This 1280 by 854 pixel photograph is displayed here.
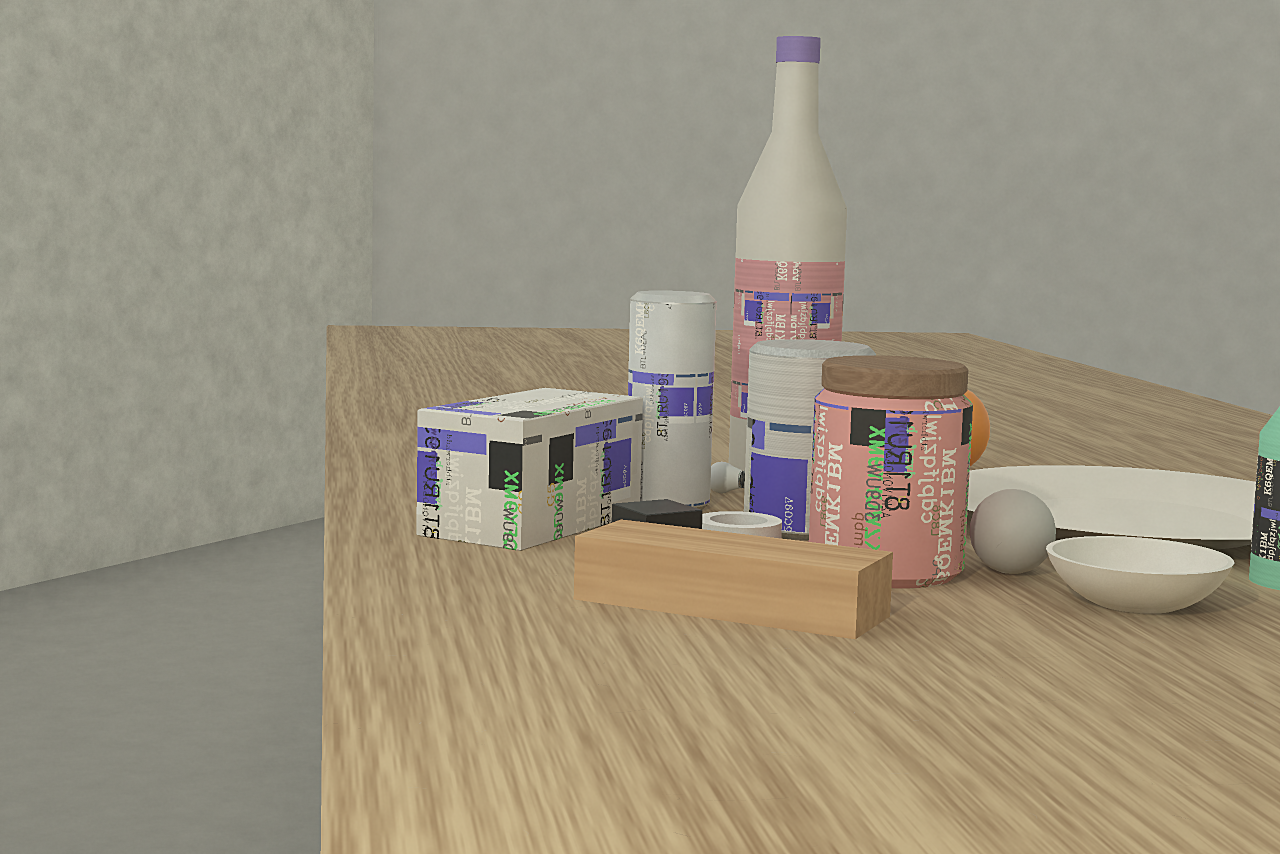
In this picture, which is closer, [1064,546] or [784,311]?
[1064,546]

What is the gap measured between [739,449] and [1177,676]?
520mm

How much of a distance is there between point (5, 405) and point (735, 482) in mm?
2976

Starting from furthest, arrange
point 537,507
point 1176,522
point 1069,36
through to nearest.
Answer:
point 1069,36 > point 1176,522 > point 537,507

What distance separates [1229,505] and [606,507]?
0.405 metres

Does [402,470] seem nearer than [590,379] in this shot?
Yes

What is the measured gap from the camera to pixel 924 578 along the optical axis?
0.932 meters

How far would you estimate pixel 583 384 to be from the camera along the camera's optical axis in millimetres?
1780

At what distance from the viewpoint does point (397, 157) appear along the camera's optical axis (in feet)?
15.559

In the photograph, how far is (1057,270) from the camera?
389.1cm

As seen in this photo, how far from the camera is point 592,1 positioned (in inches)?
173.12

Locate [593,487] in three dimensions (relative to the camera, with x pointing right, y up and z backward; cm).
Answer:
(-2.7, -3.5, -106.4)

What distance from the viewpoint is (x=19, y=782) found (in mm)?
2686

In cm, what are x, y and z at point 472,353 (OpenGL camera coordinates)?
(-18.7, 8.2, -204.4)

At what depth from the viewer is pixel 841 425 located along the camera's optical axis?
0.931 meters

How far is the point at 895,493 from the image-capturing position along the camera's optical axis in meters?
0.923

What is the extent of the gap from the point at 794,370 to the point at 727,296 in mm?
3274
